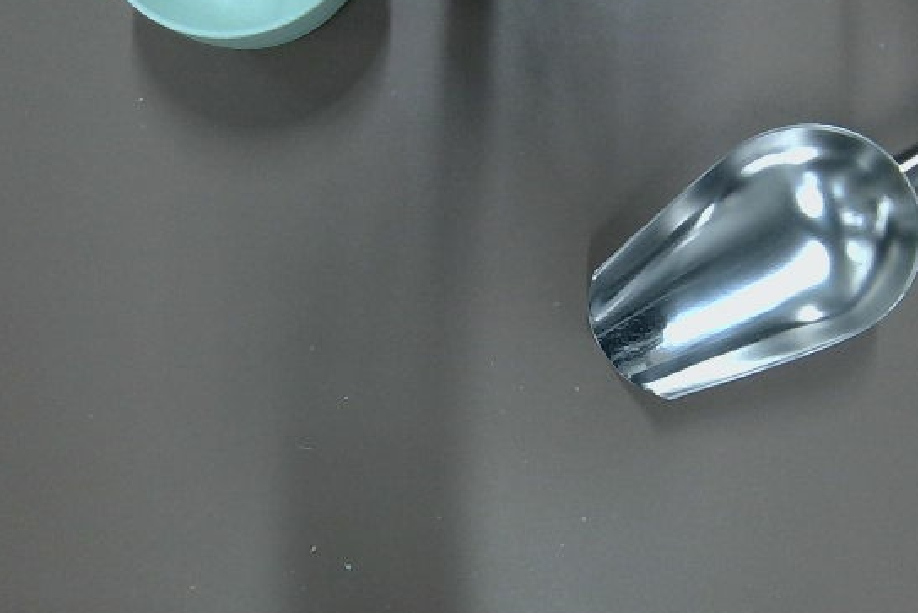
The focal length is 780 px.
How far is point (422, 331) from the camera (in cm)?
39.2
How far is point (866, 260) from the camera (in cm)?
35.0
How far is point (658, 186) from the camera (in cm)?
38.9
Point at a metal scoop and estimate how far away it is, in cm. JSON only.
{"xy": [756, 260], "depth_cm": 35.8}
